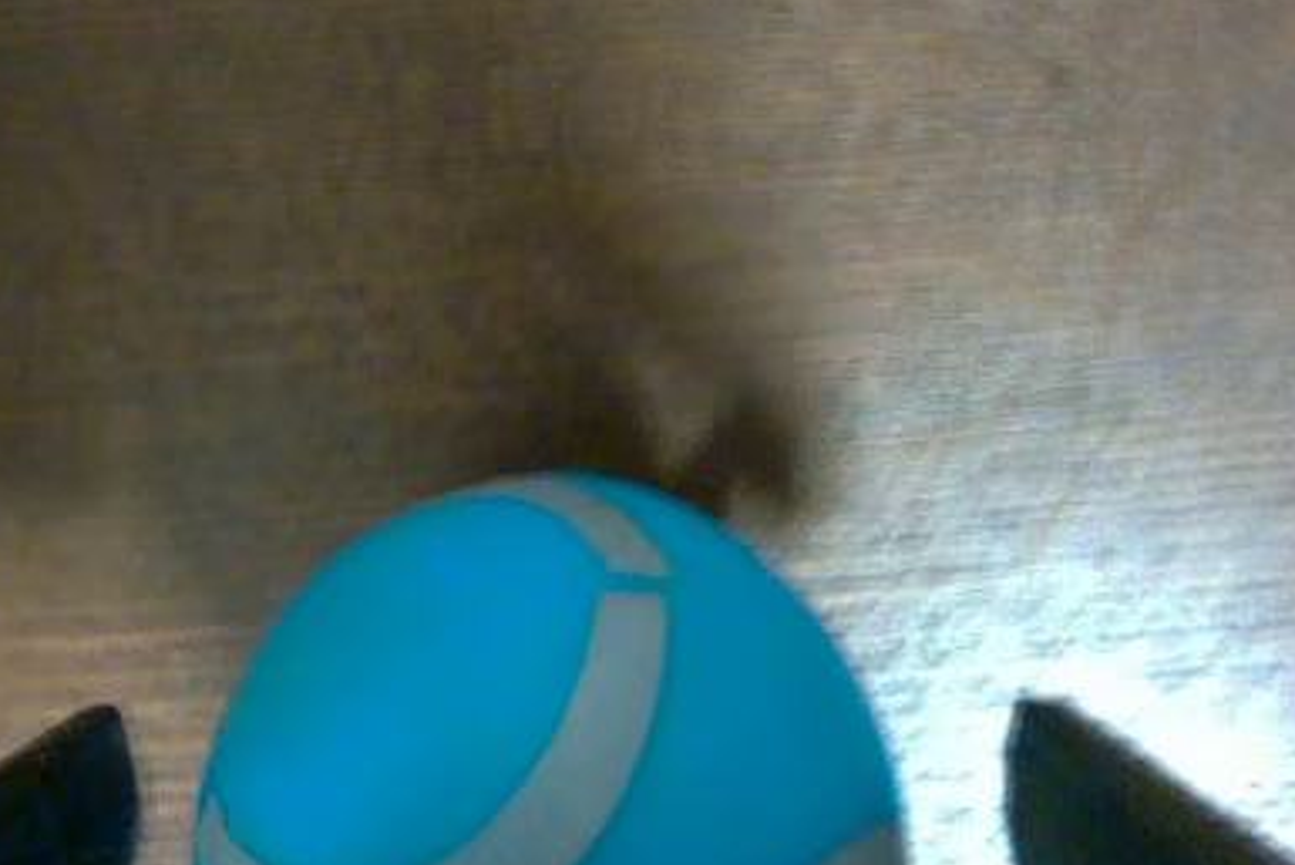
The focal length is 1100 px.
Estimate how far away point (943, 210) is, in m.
0.12
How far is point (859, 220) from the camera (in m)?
0.12
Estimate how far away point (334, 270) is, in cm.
11.8
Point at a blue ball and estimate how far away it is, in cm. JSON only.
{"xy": [546, 779], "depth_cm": 6.8}
